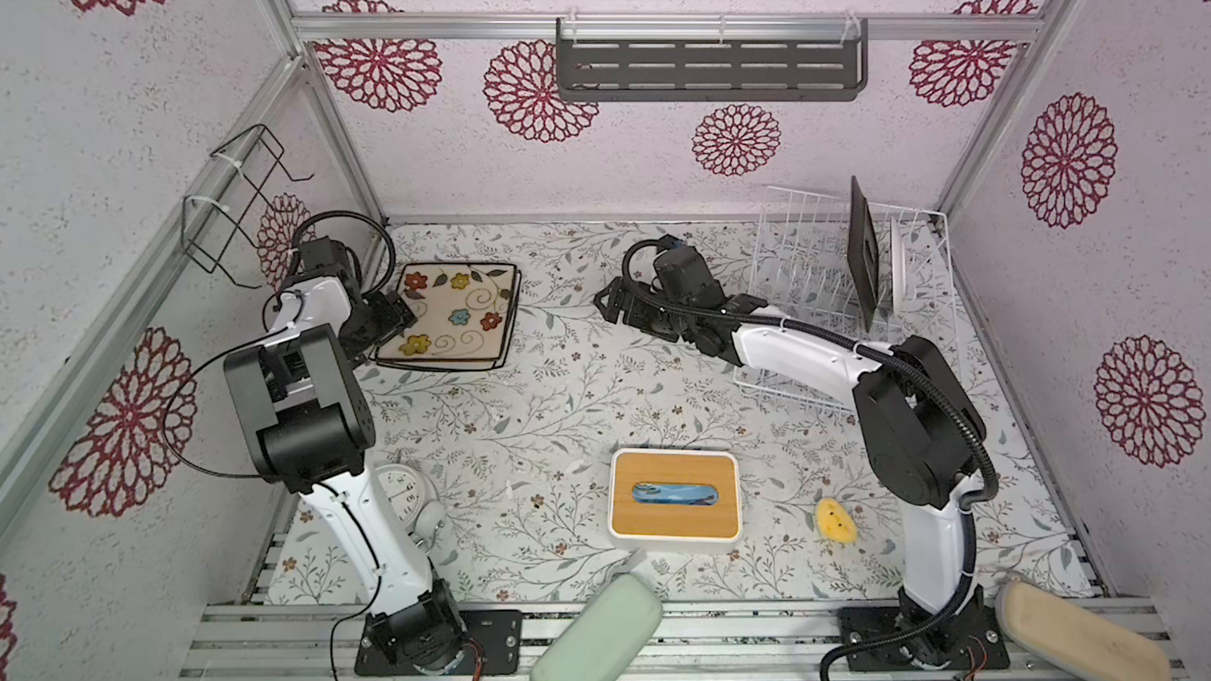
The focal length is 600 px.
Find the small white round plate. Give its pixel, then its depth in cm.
(899, 261), 98.9 cm
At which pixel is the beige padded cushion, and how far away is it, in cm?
(1047, 626), 74.8 cm
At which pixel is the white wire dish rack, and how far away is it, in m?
(879, 276), 1.072 m
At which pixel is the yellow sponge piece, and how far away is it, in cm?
(833, 520), 83.3 cm
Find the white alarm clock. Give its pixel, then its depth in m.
(412, 496), 0.837 m
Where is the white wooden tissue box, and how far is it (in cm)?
(656, 496), 85.4 cm
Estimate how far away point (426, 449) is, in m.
0.926
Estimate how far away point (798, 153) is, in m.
1.173
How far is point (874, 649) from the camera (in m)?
0.750
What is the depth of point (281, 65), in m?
0.936
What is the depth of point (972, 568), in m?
0.608
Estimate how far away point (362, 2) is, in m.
0.923
